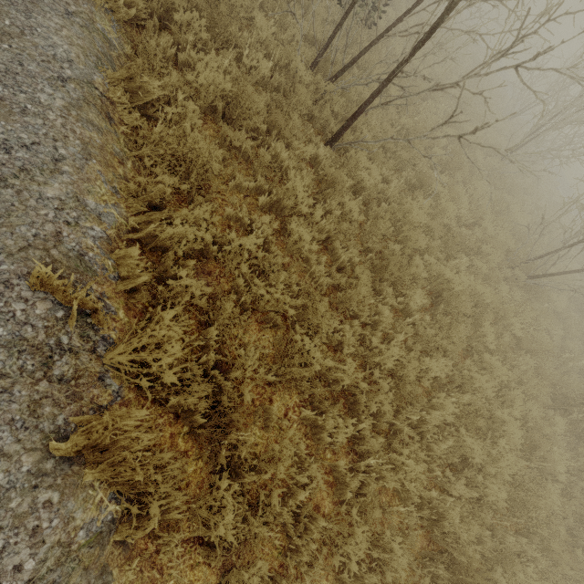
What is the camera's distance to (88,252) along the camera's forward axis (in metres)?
2.48

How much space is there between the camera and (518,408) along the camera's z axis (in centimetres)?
543

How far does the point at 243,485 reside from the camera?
2713 millimetres

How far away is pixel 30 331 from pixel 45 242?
71 cm

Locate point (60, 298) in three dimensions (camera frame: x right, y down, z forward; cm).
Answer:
(-171, 5, 216)

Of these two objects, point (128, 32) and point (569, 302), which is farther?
point (569, 302)

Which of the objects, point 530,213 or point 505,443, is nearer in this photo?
point 505,443

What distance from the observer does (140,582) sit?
7.07 ft

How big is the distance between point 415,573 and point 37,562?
4113 millimetres

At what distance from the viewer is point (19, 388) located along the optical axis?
6.21 ft

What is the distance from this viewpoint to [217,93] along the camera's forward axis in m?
4.14

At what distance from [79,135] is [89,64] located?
102 cm

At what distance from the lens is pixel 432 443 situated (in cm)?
424

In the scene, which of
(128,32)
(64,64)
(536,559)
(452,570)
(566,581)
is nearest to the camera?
(64,64)

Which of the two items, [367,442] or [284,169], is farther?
[284,169]

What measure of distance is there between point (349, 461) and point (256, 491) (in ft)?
4.30

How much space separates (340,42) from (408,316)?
23.4 feet

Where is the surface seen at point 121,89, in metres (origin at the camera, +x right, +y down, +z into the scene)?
(-2.02, -2.40, 3.46)

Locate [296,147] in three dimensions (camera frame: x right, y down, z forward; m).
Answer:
(0.07, -2.48, 5.02)

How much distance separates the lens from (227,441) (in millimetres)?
2555

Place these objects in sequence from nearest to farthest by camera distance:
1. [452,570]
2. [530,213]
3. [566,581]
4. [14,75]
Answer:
[14,75] < [452,570] < [566,581] < [530,213]

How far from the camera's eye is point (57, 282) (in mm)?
2064

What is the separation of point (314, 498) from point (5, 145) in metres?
4.42
